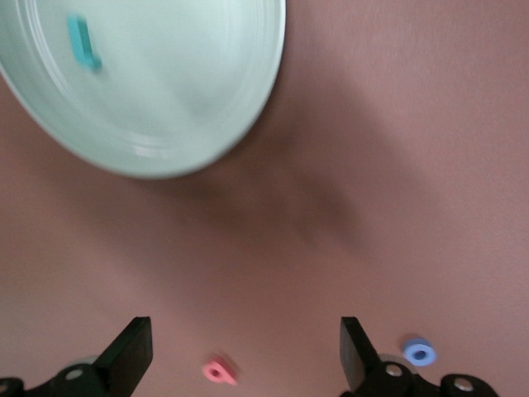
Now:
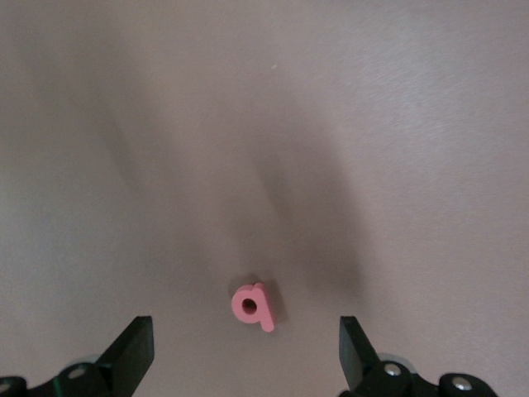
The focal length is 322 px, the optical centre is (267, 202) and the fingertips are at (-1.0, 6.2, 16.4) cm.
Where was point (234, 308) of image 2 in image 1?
[204, 373]
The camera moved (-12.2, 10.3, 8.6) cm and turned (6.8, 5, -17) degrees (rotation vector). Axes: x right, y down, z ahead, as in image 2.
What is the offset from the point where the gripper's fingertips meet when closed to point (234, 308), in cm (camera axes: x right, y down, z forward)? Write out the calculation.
Same point in image 1: (204, 373)
Lens distortion: small
Without the rotation = (204, 373) rotated by (-6.8, -5, 17) degrees = (110, 397)
Parallax in x = 110 - 234 = -124 px
Pixels from centre = 110 - 267 = -157 px
Depth = (focal length * move right - pixels from centre * move ahead) / parallax = (322 * (-12.2) - (-157) * 8.6) / (-124) = (-3928.4 - (-1350.2)) / (-124) = -2578.2 / (-124) = 20.8 cm
Right of the camera = (x - centre x) * depth / focal length = (234 - 267) * 20.8 / 322 = -2.1 cm
Down from the camera = (y - centre y) * depth / focal length = (308 - 202) * 20.8 / 322 = 6.8 cm
From the fingertips = (right, down, depth) - fingertips = (-2.1, 6.8, 20.8) - (-1.0, 6.2, 16.4) = (-1.1, 0.6, 4.4) cm
If I closed now, would that point be between the fingertips? no
